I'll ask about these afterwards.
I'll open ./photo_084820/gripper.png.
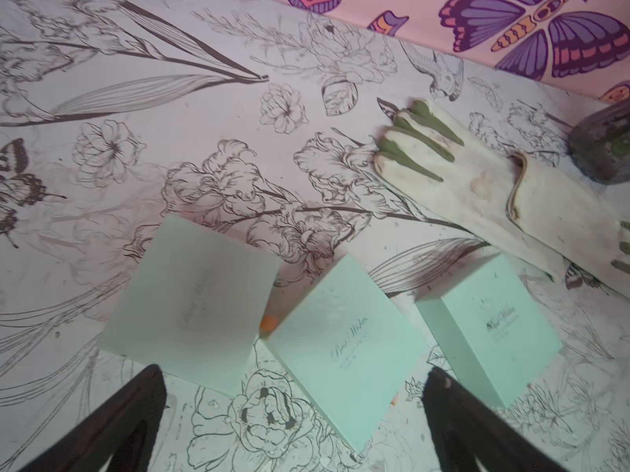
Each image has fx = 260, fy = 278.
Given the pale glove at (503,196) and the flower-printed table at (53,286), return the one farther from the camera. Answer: the pale glove
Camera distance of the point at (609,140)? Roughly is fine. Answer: 39 cm
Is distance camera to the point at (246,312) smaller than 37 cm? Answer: yep
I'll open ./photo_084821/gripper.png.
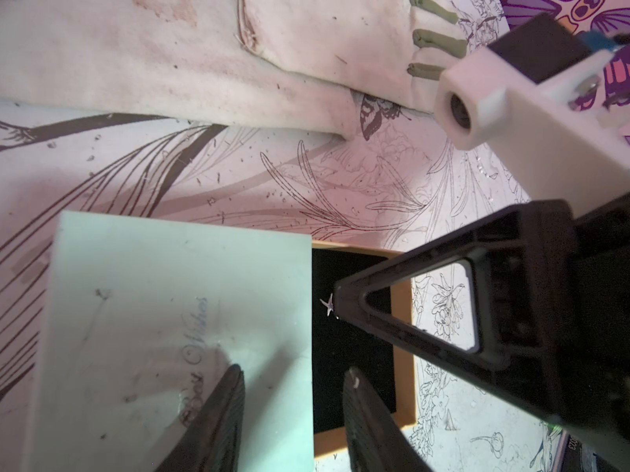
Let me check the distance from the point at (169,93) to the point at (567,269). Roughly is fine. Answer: 17 cm
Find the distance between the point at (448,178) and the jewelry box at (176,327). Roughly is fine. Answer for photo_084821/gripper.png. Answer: 26 cm
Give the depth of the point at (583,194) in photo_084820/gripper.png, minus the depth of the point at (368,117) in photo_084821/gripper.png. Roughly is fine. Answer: 17 cm
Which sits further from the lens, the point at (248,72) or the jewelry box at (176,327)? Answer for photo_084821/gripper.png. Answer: the point at (248,72)
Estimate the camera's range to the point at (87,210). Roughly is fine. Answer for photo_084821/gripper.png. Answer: 10 cm
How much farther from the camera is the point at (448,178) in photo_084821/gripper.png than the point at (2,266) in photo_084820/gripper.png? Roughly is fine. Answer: 9 cm
